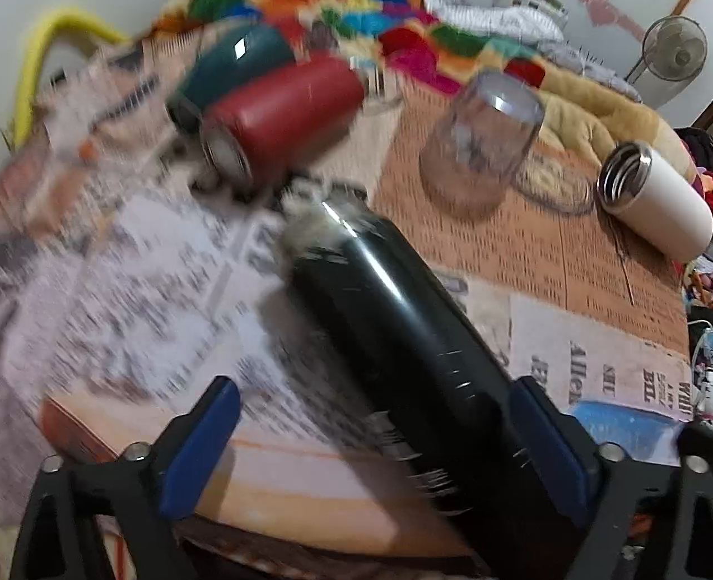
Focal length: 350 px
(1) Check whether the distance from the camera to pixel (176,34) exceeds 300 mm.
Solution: Yes.
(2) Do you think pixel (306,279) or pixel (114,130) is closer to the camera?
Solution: pixel (306,279)
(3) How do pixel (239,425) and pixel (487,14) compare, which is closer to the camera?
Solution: pixel (239,425)
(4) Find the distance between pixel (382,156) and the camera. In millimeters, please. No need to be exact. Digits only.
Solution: 241
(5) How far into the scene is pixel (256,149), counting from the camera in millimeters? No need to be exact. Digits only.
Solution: 172
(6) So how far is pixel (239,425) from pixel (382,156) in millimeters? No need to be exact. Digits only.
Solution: 202
